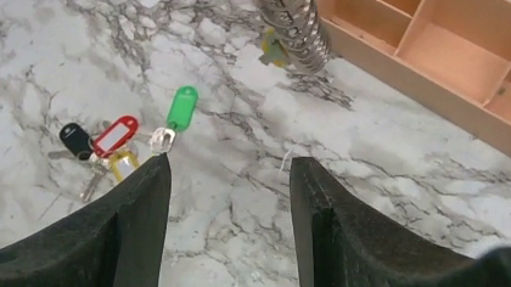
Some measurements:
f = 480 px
am i left of the green tag at (183, 106)
Write 1 for yes and 0 for no.
0
What is the lateral distance, with direction, from the gripper tips to the red-tagged key? Reply in plain English.
The off-center distance of the red-tagged key from the gripper centerline is 11.0 centimetres to the left.
